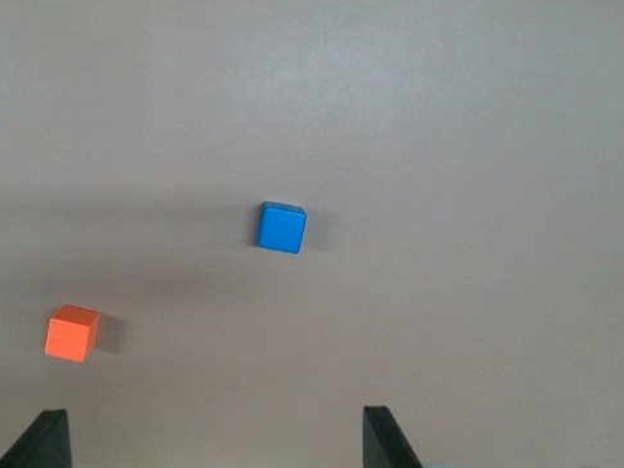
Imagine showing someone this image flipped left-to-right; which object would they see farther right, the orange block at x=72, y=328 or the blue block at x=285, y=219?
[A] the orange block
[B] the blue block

[A]

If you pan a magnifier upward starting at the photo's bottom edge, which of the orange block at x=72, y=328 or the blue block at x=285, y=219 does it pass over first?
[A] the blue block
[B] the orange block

[B]

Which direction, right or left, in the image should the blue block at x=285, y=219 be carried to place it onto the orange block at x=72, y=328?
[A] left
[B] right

[A]

